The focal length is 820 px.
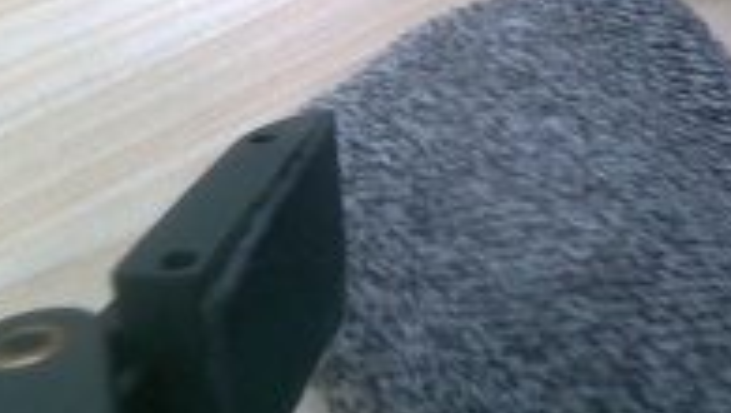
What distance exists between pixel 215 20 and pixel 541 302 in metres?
0.098

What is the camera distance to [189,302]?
70 millimetres

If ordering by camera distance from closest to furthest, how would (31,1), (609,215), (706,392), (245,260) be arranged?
(245,260)
(706,392)
(609,215)
(31,1)

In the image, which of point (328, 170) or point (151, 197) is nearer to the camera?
point (328, 170)

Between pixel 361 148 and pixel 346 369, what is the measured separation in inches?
1.58

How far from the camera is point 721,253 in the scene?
13.9 centimetres

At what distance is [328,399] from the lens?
140 millimetres

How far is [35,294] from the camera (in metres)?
0.157

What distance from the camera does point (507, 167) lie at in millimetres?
152

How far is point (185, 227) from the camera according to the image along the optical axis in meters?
0.077

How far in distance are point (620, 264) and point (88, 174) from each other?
0.332 feet

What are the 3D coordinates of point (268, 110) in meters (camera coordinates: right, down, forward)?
(-0.019, -0.020, 0.173)

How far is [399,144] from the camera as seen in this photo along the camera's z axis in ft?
0.496

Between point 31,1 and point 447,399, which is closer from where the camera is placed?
point 447,399

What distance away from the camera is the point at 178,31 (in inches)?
7.19

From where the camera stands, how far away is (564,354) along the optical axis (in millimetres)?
125

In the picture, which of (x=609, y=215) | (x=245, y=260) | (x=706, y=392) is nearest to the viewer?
(x=245, y=260)

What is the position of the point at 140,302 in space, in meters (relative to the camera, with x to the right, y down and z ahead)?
(-0.017, 0.007, 0.071)

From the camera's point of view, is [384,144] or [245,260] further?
[384,144]

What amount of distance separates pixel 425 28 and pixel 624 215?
57 millimetres

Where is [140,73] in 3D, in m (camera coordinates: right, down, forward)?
(-0.045, -0.028, 0.178)
